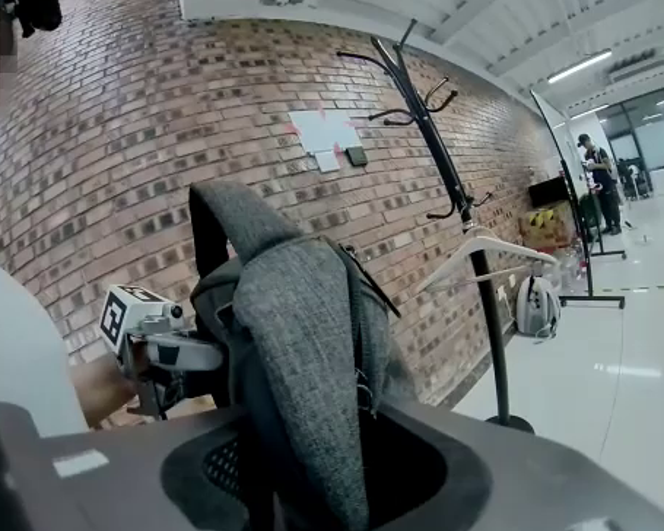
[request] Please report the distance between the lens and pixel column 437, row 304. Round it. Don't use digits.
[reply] One hundred six centimetres
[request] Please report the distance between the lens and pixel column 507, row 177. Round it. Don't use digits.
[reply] One hundred sixty-four centimetres
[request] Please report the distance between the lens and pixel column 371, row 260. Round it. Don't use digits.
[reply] Ninety-two centimetres
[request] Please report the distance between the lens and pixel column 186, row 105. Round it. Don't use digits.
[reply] Sixty-nine centimetres
